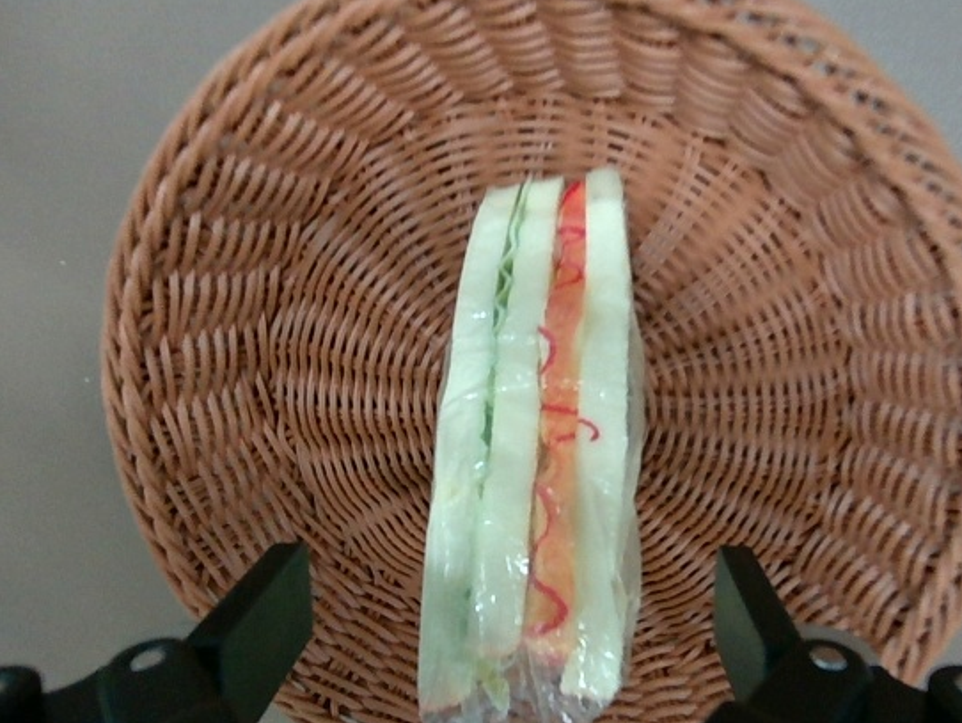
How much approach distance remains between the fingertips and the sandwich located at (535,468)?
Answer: 9 millimetres
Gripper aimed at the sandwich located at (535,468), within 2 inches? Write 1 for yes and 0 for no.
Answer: 1
